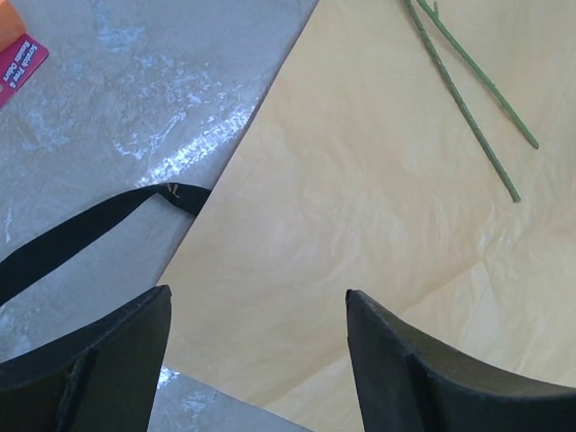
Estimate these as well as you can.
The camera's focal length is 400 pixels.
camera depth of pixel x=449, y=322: 372 mm
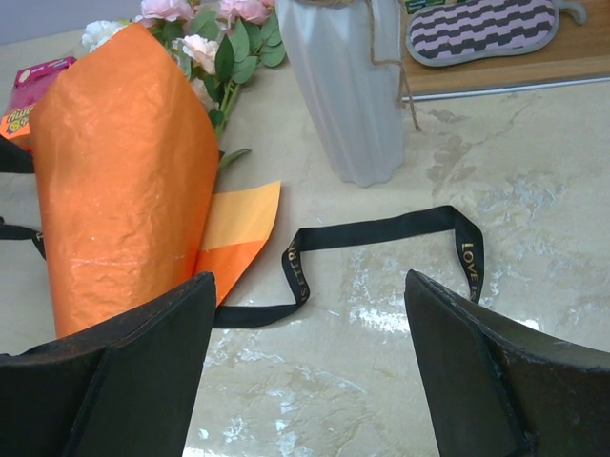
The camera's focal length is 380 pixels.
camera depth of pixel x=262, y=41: 478 mm
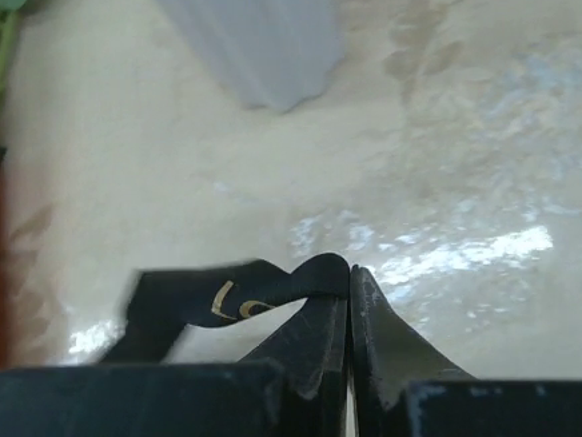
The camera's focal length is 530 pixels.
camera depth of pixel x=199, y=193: 320 mm
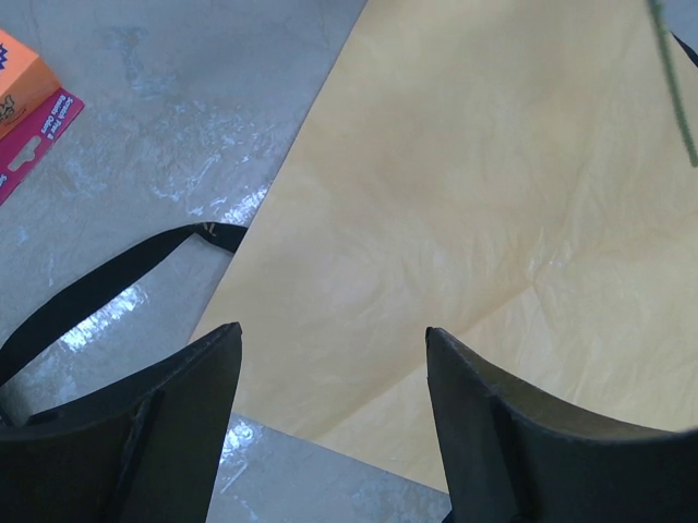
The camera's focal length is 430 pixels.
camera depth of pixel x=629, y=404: 428 mm
